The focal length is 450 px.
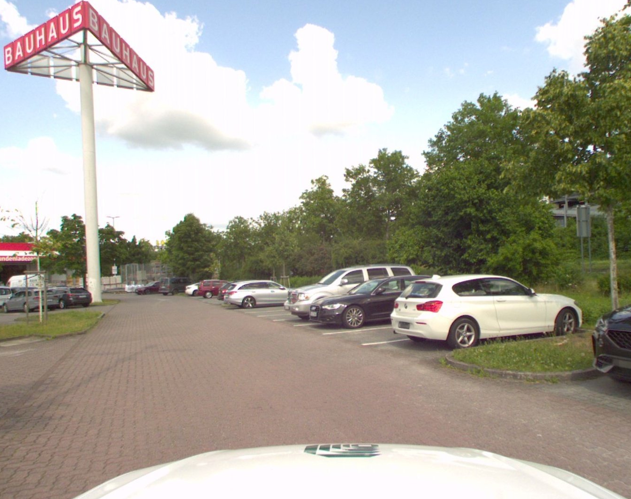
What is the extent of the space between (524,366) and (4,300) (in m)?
37.0

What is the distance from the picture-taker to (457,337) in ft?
27.7

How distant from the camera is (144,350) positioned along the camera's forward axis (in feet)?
34.5

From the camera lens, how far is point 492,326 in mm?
8757

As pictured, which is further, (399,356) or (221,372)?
(399,356)

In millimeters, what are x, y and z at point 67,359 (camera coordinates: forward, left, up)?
(9818, 5244, -2318)

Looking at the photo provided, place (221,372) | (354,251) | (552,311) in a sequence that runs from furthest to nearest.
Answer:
(354,251) > (552,311) > (221,372)

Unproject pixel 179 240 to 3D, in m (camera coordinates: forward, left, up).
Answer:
(60.01, 17.53, 1.09)

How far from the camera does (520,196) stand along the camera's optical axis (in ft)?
28.5

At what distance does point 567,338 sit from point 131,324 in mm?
15165

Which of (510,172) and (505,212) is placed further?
(505,212)

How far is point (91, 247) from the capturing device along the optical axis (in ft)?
119

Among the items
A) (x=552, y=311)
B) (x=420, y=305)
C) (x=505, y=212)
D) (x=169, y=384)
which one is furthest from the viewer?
(x=505, y=212)

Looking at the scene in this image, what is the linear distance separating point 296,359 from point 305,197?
5098 centimetres

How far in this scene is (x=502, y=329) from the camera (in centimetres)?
883

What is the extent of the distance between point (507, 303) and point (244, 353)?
540 centimetres

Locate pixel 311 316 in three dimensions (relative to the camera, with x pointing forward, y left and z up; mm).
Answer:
(13823, 104, -2019)

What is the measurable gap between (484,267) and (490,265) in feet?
1.45

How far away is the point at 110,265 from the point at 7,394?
34.3m

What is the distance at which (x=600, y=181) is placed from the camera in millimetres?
7990

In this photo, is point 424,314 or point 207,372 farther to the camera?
point 424,314

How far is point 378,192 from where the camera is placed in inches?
1679

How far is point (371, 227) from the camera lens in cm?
4859
